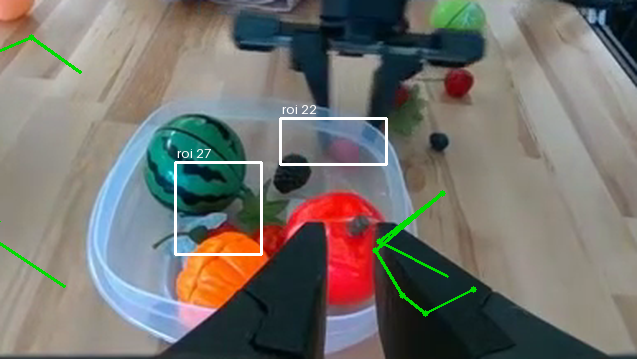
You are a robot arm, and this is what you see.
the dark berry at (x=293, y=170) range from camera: 35.0 cm
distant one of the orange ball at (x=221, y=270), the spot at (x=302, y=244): The orange ball at (x=221, y=270)
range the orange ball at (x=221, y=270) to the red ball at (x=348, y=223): 6.7 cm
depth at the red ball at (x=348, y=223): 27.1 cm
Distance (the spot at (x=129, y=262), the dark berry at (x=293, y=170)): 11.6 cm
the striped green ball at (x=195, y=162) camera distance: 31.1 cm
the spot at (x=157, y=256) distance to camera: 31.3 cm
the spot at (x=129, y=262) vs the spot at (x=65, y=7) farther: The spot at (x=65, y=7)
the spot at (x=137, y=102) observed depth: 42.9 cm
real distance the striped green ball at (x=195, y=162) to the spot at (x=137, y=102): 14.9 cm
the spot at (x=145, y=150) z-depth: 34.9 cm
